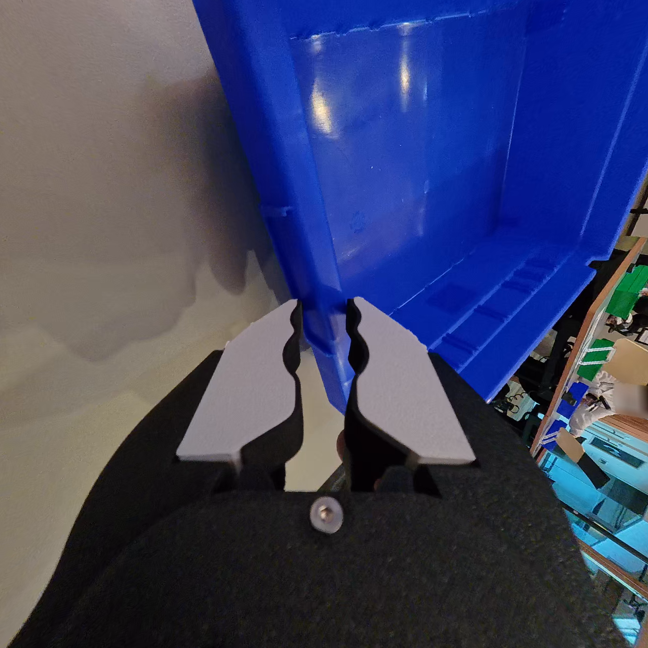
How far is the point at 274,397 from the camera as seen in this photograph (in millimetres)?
76

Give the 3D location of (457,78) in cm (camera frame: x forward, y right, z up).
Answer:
(19.1, 9.3, 17.0)

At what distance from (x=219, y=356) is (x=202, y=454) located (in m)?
0.034

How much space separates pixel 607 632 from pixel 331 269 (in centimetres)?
11.6

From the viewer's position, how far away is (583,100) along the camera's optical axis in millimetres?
217

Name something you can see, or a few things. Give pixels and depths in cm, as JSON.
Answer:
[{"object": "bin", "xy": [404, 139], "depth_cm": 18.1}]

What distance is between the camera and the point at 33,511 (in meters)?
0.132

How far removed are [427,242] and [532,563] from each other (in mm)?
228

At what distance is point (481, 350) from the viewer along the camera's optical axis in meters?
0.202

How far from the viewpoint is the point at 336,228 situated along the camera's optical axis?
0.565 ft

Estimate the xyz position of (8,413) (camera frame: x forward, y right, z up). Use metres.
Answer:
(0.113, -0.130, -0.037)

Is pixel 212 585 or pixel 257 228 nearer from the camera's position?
pixel 212 585

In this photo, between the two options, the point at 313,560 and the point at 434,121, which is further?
the point at 434,121

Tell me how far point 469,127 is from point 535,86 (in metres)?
0.080

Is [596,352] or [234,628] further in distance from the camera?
[596,352]

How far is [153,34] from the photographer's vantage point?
0.327ft

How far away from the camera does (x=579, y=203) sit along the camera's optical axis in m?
0.252

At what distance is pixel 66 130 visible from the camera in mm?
96
